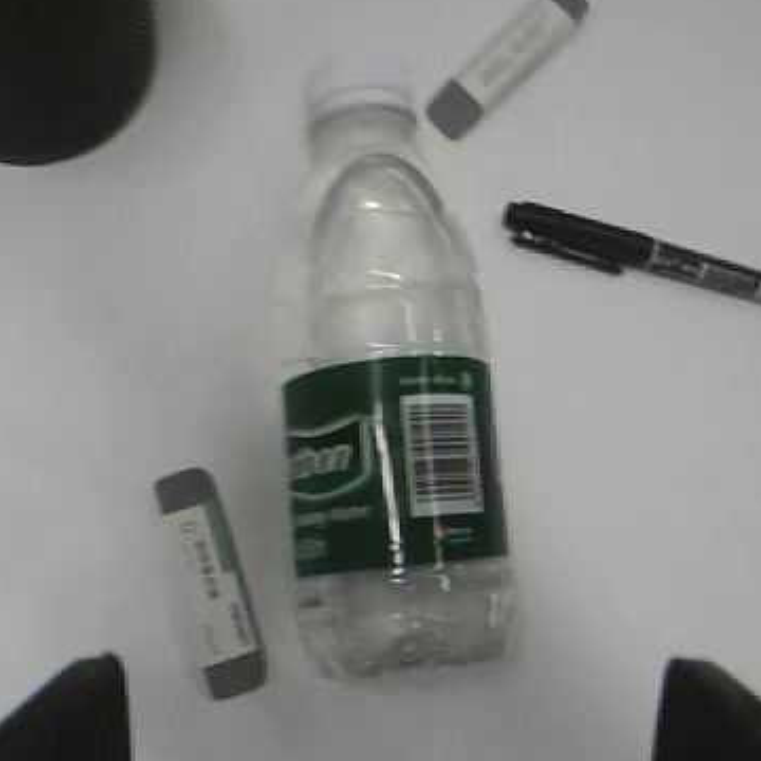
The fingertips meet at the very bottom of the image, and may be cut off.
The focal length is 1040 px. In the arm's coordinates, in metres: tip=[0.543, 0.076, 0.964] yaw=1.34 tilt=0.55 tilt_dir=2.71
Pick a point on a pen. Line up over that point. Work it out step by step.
Pen: pixel (592, 244)
Where the gripper would land: (299, 667)
Gap right in the picture ≈ 0.090 m
Gap up in the picture ≈ 0.131 m
Picture right, in the arm's axes = (cos(yaw), sin(yaw)) = (cos(1.34), sin(1.34)) = (0.229, 0.973)
Picture up, in the arm's axes = (-sin(yaw), cos(yaw)) = (-0.973, 0.229)
Move = gap right × picture right + gap up × picture up = 0.090 × (0.229, 0.973) + 0.131 × (-0.973, 0.229) = (-0.107, 0.118) m
New position = tip + move = (0.543, 0.076) + (-0.107, 0.118) = (0.436, 0.194) m
Length of the move = √((-0.107)² + 0.118²) = 0.159 m
Lined up already (within 0.02 m)? 0.159 ≥ 0.02, so no
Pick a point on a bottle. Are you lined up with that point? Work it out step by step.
Bottle: pixel (387, 396)
Where the gripper would land: (299, 667)
Gap right in the picture ≈ 0.018 m
Gap up in the picture ≈ 0.068 m
Picture right, in the arm's axes = (cos(yaw), sin(yaw)) = (cos(1.34), sin(1.34)) = (0.229, 0.973)
Picture up, in the arm's axes = (-sin(yaw), cos(yaw)) = (-0.973, 0.229)
Move = gap right × picture right + gap up × picture up = 0.018 × (0.229, 0.973) + 0.068 × (-0.973, 0.229) = (-0.062, 0.033) m
New position = tip + move = (0.543, 0.076) + (-0.062, 0.033) = (0.481, 0.109) m
Length of the move = √((-0.062)² + 0.033²) = 0.070 m
Lined up (within 0.02 m)? 0.070 ≥ 0.02, so no
